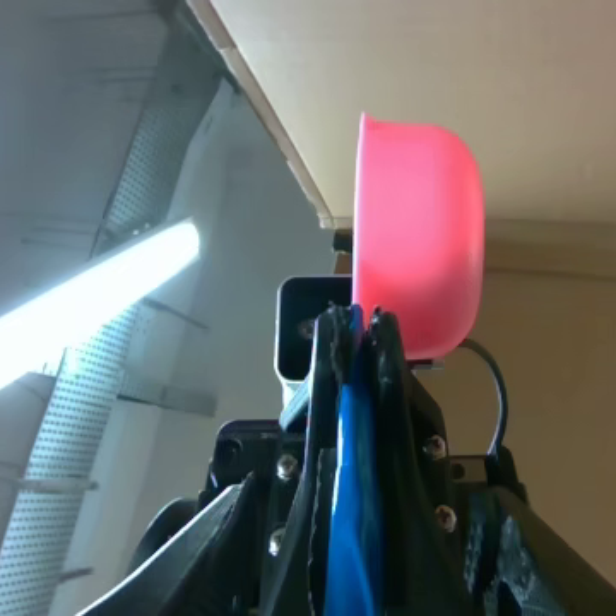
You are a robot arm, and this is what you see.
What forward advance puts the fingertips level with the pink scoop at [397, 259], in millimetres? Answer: Around 54 mm
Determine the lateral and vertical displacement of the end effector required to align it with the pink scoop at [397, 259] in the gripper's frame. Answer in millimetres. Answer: 6 mm right and 26 mm up
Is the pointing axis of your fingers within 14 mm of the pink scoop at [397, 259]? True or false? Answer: False
